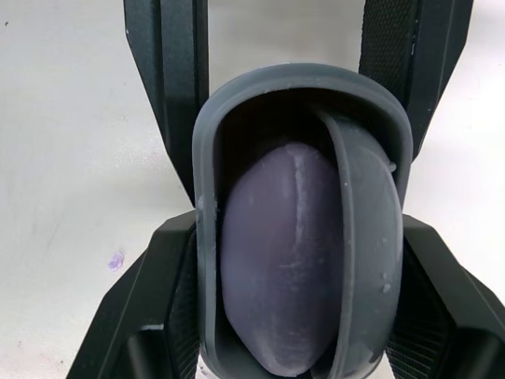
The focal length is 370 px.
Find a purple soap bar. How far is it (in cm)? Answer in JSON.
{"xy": [281, 236], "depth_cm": 5.7}
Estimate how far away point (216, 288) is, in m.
0.069
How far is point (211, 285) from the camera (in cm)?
6.8
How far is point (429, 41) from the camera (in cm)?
7.6
